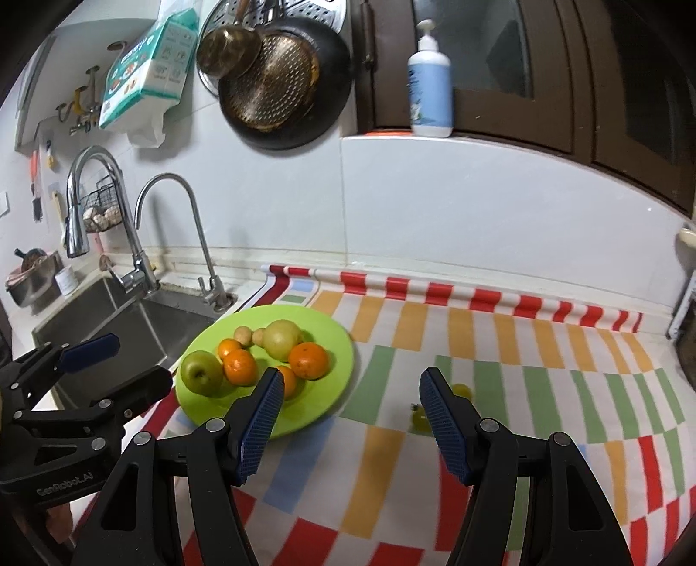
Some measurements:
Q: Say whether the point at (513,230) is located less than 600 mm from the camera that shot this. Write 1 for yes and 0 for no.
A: 1
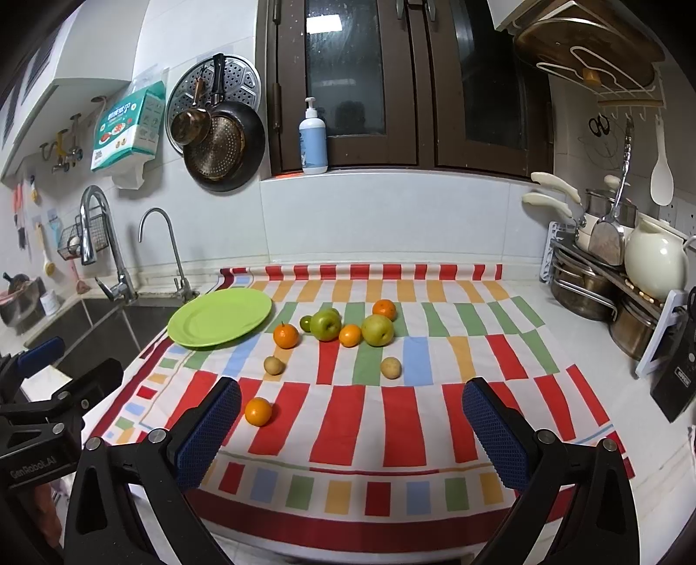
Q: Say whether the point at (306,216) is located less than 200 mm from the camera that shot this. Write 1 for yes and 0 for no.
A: 0
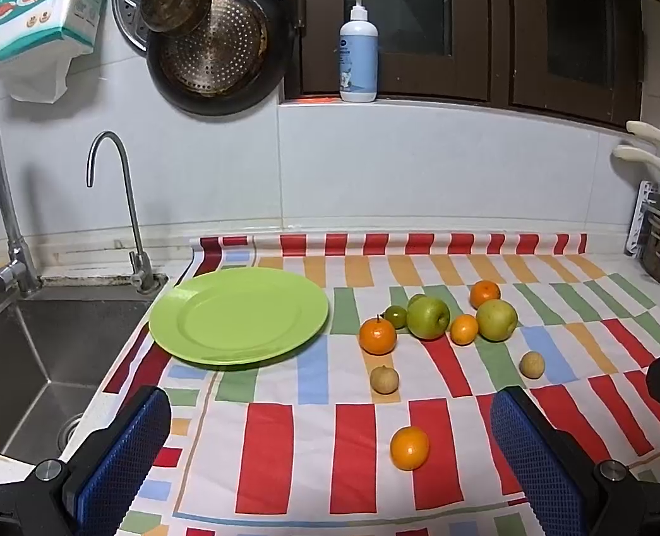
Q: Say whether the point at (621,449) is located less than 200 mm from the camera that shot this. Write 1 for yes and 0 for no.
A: 0
